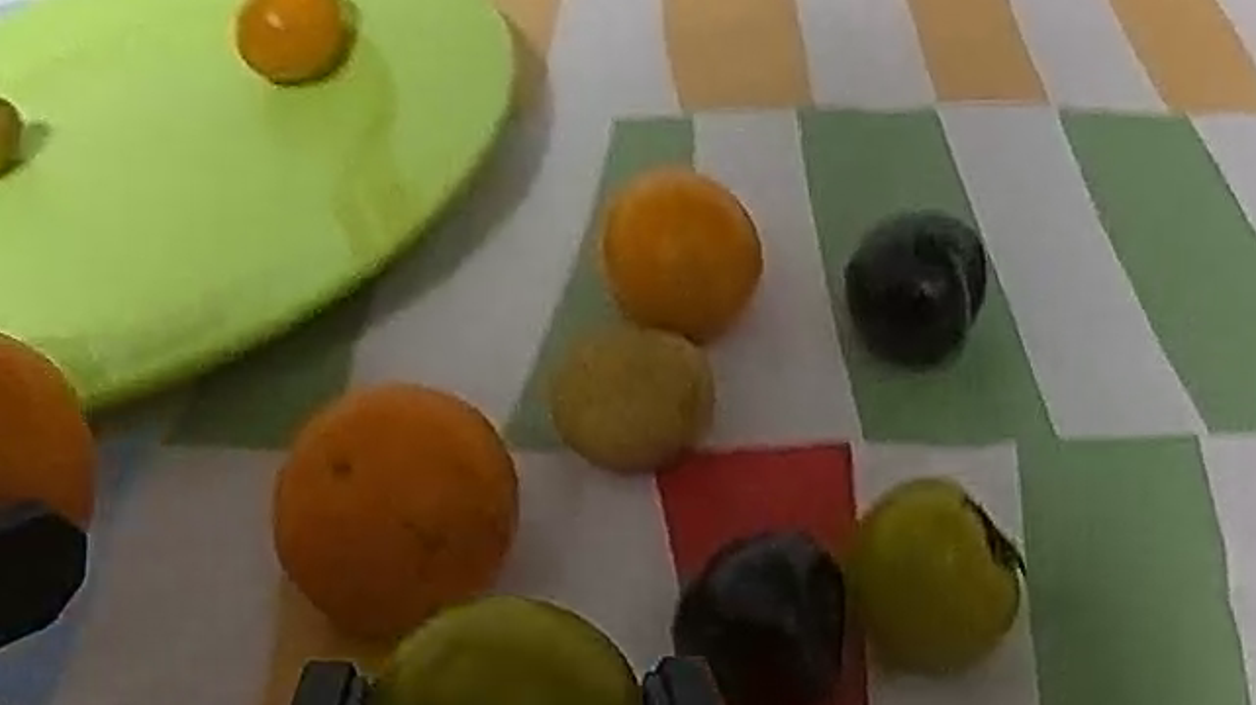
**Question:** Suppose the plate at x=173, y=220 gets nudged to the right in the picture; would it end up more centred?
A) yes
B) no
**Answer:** A

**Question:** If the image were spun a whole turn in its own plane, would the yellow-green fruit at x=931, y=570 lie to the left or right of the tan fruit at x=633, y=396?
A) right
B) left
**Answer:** A

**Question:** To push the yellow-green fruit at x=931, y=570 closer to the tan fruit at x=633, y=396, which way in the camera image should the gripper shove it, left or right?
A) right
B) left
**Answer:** B

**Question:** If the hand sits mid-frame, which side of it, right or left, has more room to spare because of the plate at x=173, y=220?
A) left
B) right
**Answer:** B

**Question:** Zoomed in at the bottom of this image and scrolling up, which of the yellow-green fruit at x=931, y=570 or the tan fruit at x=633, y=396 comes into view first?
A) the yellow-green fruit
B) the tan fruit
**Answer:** A

